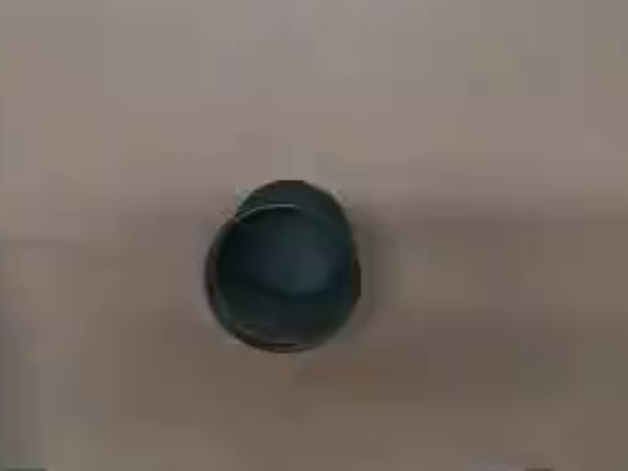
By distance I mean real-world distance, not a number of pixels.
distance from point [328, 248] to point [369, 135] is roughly 8.0 cm
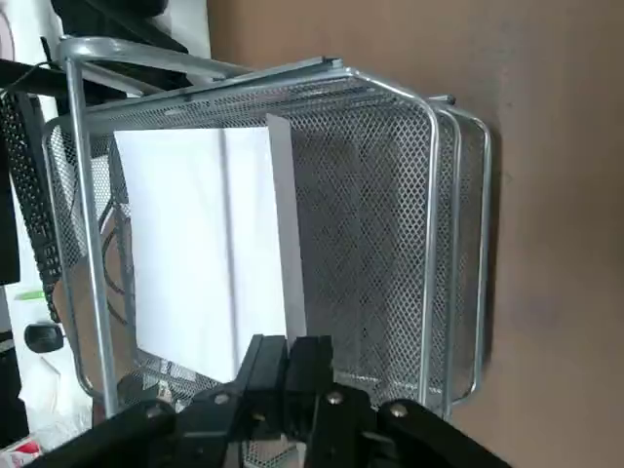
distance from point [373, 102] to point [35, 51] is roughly 73.6 cm
